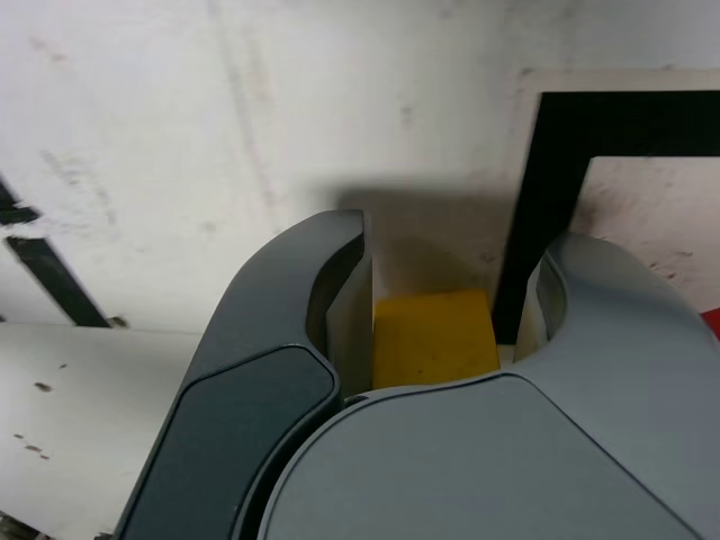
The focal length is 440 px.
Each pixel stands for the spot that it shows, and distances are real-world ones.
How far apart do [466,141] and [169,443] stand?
0.098 m

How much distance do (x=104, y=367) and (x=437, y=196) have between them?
0.639ft

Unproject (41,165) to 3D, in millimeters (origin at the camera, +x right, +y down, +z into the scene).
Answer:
(-99, -33, 137)

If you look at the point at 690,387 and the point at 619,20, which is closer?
the point at 690,387

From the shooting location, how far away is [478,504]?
5.0 cm

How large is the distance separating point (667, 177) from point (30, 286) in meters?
0.232

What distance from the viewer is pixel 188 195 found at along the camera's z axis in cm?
14.0

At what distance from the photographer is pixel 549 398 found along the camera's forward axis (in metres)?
0.061

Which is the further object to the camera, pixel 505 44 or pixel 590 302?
pixel 505 44

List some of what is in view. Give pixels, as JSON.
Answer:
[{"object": "yellow block", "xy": [434, 335]}]

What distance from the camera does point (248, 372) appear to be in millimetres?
73

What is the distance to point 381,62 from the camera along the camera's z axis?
0.105 meters

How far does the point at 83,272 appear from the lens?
0.565ft

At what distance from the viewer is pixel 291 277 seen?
0.302ft

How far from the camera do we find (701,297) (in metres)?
0.147

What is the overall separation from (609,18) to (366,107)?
0.186ft

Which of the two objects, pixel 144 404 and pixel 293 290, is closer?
pixel 293 290

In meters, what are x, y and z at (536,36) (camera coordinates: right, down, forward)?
(0.040, -0.052, 0.097)
